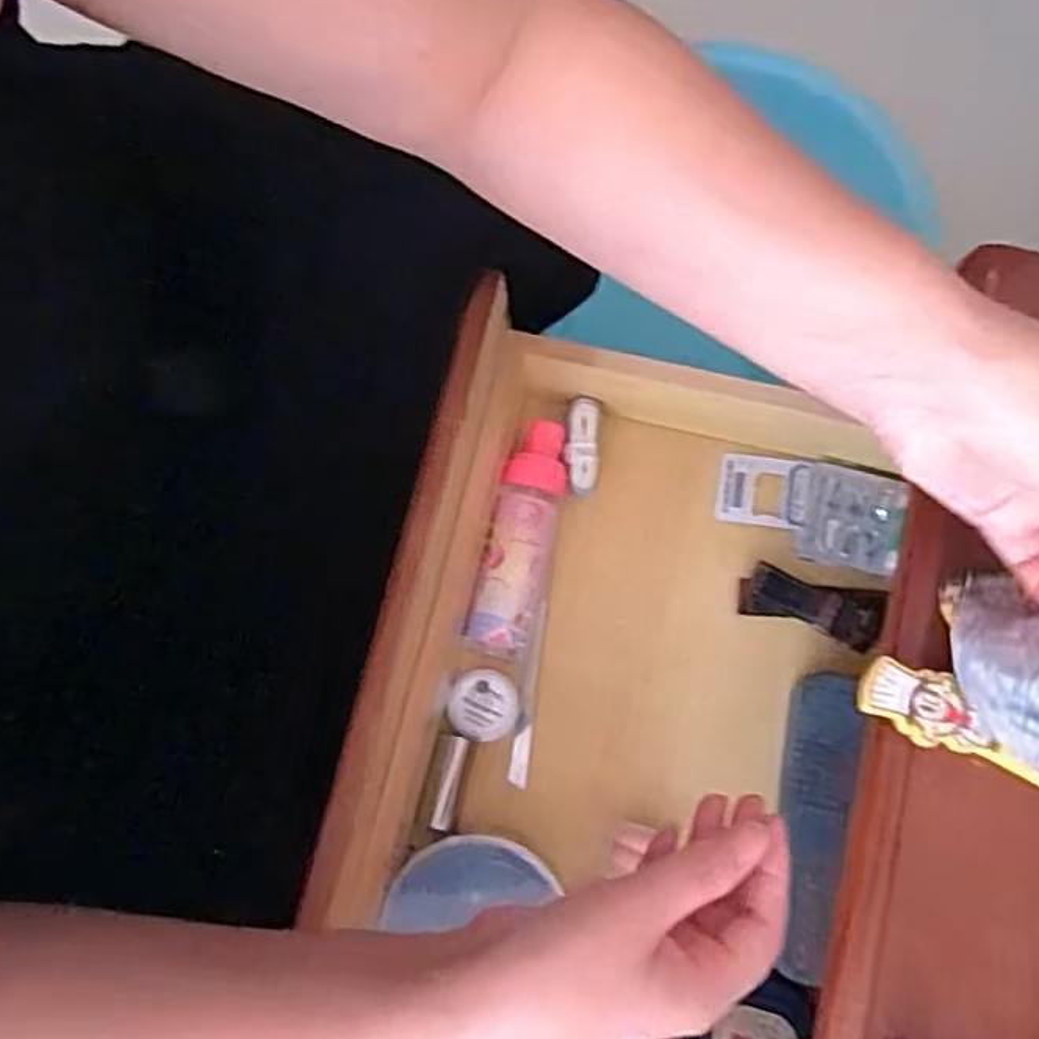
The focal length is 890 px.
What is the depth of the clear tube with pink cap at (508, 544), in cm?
51.7
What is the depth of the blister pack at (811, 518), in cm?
52.2
